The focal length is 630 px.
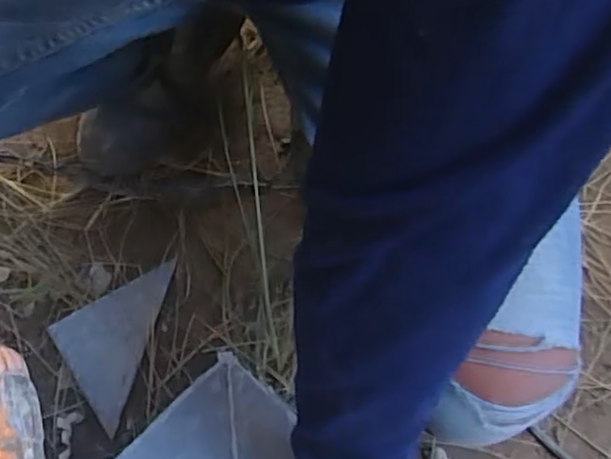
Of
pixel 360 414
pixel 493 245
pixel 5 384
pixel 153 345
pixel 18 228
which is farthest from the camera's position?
pixel 18 228

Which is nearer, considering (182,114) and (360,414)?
(360,414)

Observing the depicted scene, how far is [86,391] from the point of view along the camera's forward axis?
0.563 meters

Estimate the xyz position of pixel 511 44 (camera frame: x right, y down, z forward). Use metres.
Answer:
(0.054, -0.049, 0.169)

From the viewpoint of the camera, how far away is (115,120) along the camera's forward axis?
670 millimetres

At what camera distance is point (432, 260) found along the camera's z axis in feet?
0.749

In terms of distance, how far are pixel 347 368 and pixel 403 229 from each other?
0.294 feet

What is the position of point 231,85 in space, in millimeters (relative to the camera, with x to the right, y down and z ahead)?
(-87, -169, 749)

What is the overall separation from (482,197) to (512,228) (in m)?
0.020

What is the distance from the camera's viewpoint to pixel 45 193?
676mm

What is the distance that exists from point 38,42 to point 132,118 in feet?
0.753

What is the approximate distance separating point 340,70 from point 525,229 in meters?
0.086

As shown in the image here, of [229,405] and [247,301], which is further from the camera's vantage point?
[247,301]

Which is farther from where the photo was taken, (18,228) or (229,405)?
(18,228)

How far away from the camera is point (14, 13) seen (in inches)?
16.72

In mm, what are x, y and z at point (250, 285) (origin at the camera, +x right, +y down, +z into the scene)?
(-55, 56, 629)

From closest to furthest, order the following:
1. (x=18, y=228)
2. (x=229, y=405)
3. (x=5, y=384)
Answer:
(x=5, y=384), (x=229, y=405), (x=18, y=228)

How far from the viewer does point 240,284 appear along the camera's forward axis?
634mm

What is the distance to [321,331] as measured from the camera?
290mm

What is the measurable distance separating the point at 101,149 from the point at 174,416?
32.5 centimetres

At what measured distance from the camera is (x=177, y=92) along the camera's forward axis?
685 mm

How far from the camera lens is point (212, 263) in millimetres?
642

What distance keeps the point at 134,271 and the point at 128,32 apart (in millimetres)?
231
